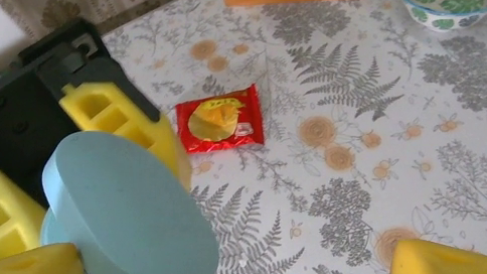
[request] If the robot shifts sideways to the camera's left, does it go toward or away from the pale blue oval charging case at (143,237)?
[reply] toward
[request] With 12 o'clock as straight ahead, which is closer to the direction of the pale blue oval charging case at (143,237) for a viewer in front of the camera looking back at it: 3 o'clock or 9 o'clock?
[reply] 3 o'clock
